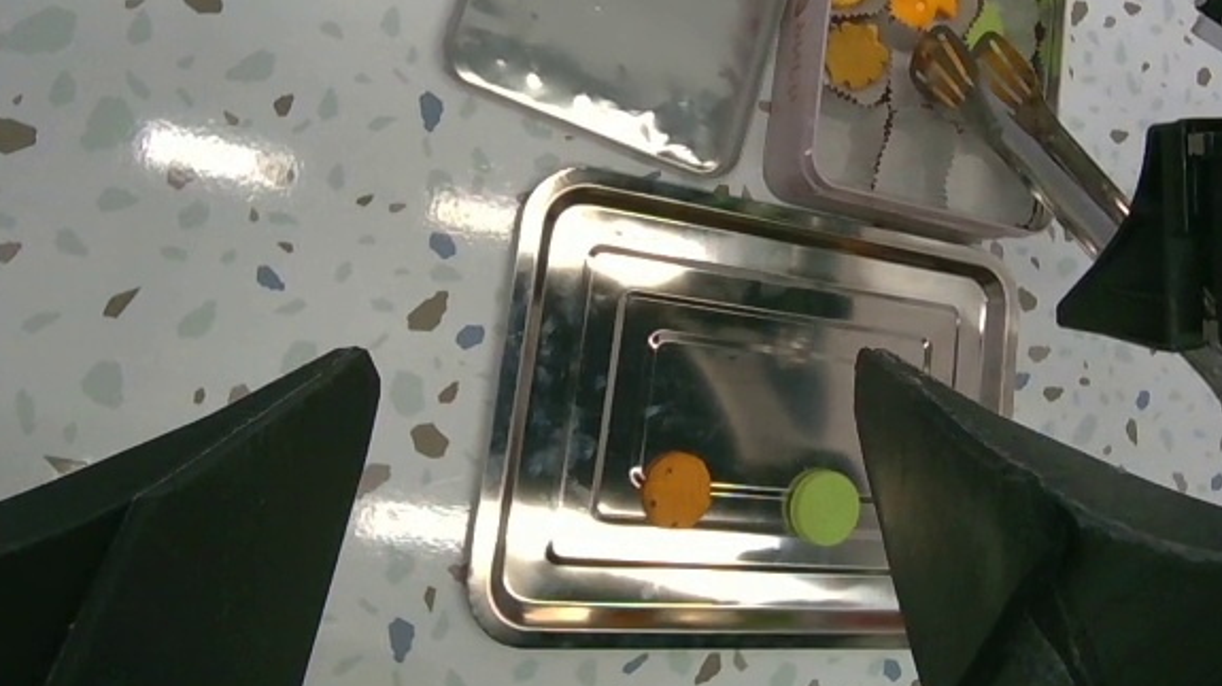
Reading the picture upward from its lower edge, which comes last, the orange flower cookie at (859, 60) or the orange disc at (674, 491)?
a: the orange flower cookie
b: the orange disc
a: the orange flower cookie
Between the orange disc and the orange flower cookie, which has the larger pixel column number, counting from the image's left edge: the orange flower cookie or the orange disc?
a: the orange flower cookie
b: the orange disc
a: the orange flower cookie
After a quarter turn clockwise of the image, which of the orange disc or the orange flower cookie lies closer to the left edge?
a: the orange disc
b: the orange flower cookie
a: the orange disc
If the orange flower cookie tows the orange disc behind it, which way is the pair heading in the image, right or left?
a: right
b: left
a: right
